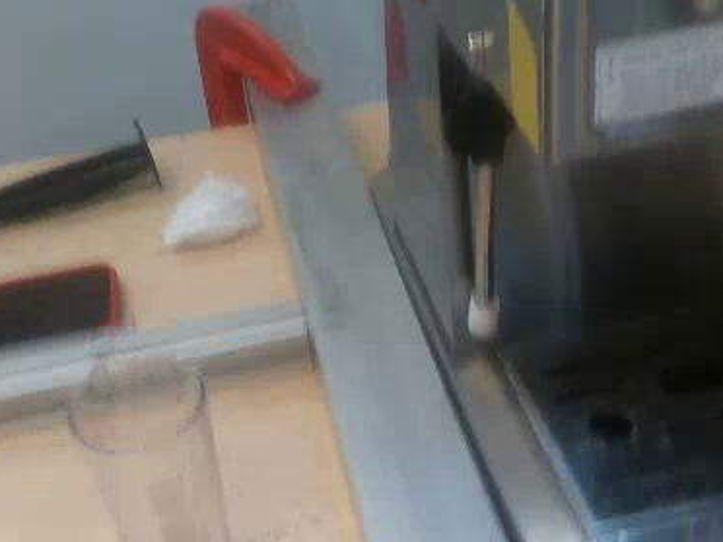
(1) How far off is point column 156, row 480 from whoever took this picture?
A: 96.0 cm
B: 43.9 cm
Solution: B
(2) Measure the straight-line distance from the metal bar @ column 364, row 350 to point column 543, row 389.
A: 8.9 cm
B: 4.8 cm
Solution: A
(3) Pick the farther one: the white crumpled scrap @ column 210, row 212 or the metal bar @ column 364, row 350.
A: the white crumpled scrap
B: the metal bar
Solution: A
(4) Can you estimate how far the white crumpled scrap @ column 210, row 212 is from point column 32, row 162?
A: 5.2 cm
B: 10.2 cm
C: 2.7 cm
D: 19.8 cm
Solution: D
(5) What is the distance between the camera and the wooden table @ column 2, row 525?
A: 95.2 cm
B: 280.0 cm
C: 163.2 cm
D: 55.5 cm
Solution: D
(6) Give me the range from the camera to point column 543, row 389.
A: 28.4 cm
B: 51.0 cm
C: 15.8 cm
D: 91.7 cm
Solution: B
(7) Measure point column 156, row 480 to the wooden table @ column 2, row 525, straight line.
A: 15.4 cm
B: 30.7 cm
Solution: A
